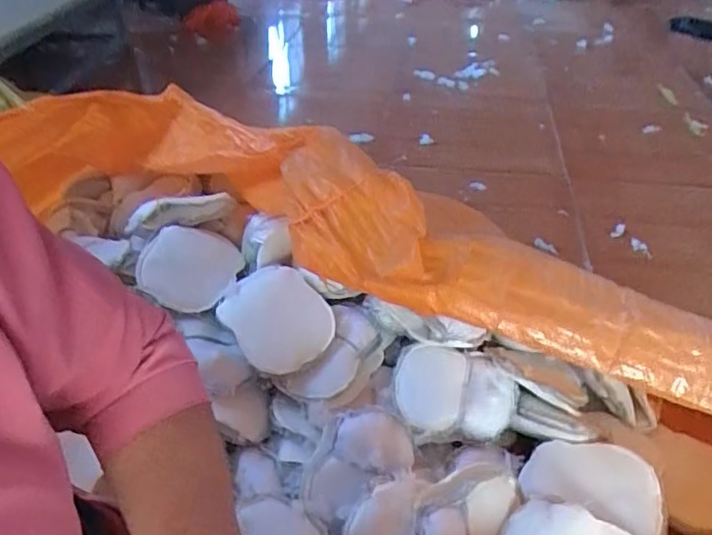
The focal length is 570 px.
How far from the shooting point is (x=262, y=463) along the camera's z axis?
0.809 meters

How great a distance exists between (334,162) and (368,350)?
1.223ft

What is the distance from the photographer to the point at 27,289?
26.5 centimetres

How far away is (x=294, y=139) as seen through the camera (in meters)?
0.817

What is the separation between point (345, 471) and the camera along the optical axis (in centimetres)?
76.5

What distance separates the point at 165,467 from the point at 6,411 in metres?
0.108

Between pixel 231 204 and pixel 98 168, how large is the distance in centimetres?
30.6

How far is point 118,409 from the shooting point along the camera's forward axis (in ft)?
1.205

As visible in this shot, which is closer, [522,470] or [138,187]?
[522,470]

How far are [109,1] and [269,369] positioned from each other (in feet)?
6.535

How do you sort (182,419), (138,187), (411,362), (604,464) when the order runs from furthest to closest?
1. (138,187)
2. (411,362)
3. (604,464)
4. (182,419)

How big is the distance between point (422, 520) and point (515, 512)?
4.95 inches

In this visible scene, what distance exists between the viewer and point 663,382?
44.6 centimetres

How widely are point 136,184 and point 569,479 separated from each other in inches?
34.34

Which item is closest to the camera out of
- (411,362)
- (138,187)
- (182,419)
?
(182,419)

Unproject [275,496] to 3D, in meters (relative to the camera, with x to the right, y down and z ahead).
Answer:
(-0.108, 0.308, 0.760)

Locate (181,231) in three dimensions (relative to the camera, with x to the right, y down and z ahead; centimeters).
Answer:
(-27.4, -5.7, 89.4)

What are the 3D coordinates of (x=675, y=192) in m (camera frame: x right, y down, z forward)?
(0.845, -0.198, 1.526)

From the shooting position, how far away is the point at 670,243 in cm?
137.4

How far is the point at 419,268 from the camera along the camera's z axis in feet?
1.574

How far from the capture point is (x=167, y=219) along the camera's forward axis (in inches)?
35.13

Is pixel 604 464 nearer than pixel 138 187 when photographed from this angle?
Yes

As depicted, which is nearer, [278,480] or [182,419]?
[182,419]
